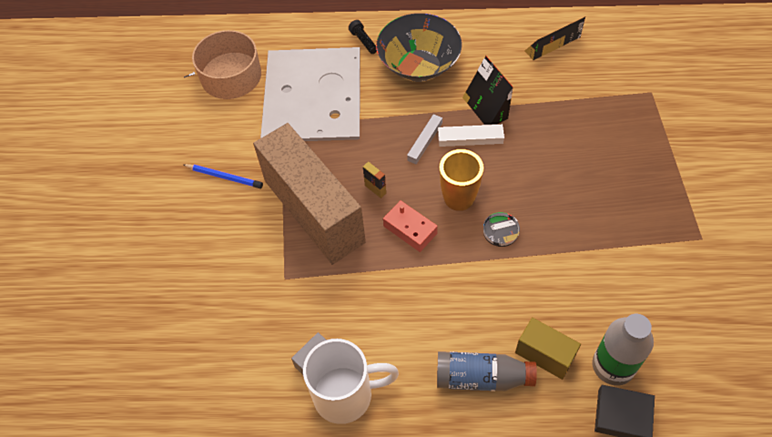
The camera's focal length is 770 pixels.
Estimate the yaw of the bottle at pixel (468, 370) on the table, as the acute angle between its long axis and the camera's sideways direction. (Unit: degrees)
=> 4 deg
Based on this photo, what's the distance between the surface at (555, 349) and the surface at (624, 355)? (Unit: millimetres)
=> 87 millimetres
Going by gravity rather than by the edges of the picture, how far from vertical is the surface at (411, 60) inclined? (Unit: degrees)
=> 90 deg
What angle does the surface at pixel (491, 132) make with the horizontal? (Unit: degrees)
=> 0 deg
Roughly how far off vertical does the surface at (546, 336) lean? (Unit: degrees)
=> 90 deg
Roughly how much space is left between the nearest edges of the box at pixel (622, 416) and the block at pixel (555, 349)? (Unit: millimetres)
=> 44 millimetres
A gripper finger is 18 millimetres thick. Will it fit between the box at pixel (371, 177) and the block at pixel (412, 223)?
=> yes
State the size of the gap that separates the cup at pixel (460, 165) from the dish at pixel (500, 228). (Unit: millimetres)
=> 31 millimetres
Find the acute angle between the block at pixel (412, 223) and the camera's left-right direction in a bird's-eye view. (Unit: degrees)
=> 40 deg
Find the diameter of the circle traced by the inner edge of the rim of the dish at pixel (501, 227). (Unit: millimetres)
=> 49 millimetres
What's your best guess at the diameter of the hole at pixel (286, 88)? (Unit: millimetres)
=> 17 millimetres
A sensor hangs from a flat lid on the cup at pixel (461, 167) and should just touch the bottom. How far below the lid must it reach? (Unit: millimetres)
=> 76 millimetres
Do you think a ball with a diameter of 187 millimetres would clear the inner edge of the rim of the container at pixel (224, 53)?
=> no
